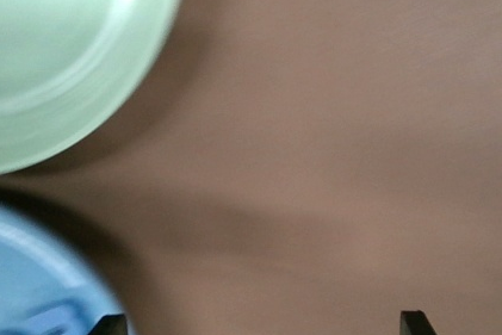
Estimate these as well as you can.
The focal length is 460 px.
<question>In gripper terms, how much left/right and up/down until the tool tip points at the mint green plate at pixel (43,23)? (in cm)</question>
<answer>9.9 centimeters to the left / 11.1 centimeters up.</answer>
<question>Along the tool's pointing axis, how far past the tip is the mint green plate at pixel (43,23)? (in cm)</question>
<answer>~5.1 centimeters.</answer>
